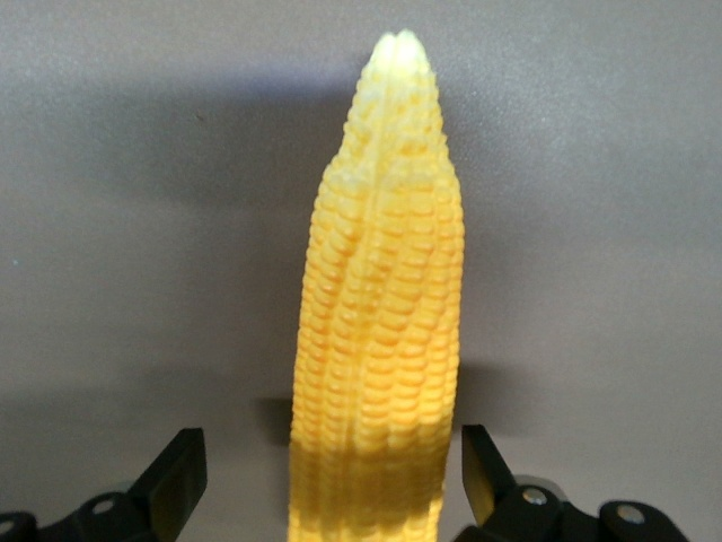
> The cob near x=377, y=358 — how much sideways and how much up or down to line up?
0.5 inches to the right, 1.7 inches up
